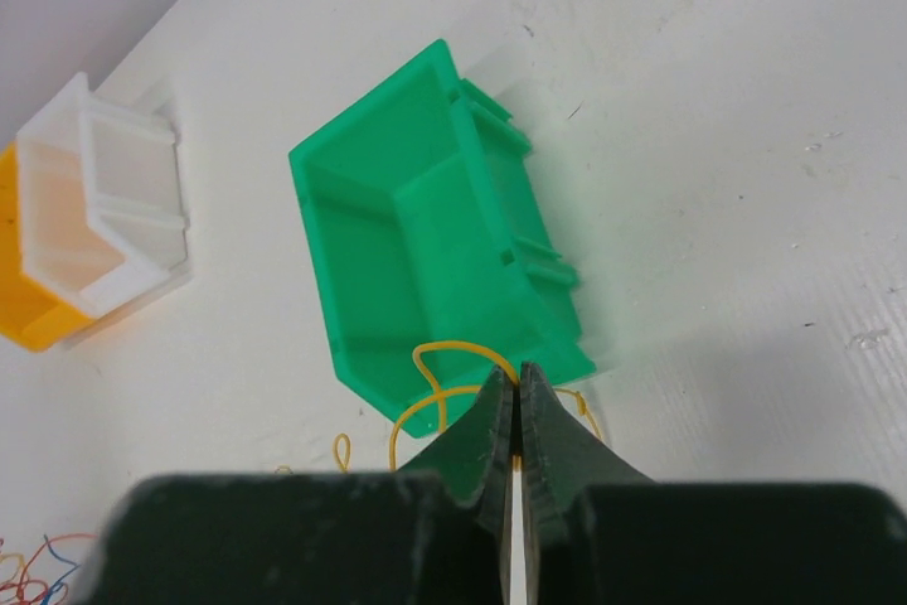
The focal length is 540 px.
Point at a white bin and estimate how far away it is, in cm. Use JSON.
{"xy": [103, 223], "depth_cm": 43.7}
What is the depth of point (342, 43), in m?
0.428
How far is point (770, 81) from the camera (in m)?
0.274
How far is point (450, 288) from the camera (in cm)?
35.2
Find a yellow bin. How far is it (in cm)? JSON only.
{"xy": [29, 315], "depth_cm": 55.9}
